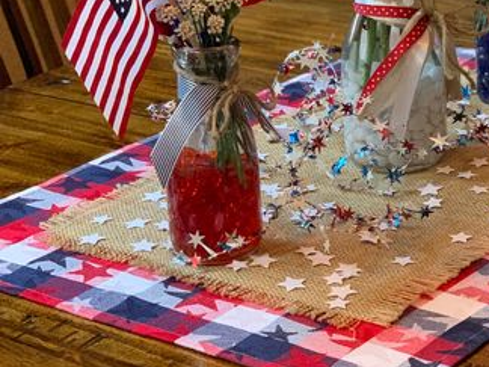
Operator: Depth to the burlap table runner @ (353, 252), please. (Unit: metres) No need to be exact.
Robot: Roughly 1.71 metres from the viewpoint.
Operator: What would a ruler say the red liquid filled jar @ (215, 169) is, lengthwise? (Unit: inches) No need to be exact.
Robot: Roughly 6 inches.
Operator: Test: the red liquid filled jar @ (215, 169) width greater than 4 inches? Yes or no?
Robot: no
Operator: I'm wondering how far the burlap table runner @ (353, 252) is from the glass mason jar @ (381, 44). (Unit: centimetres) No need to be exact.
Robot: ~19 centimetres
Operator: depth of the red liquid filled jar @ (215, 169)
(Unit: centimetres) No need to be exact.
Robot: Close to 168 centimetres.
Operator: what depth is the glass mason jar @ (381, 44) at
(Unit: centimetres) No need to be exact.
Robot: 183 centimetres.
